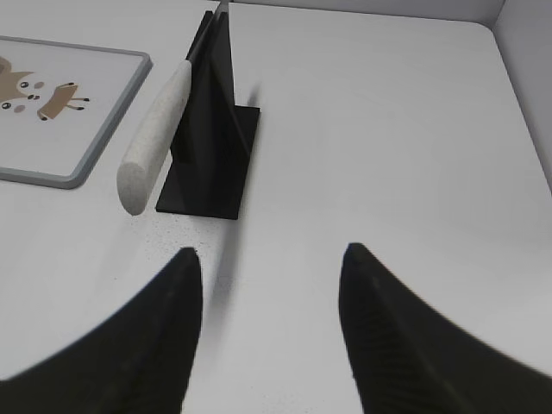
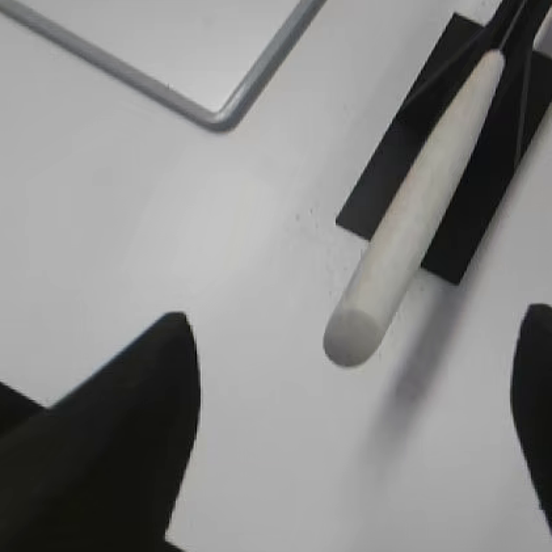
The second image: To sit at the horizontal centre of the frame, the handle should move left.
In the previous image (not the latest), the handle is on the left.
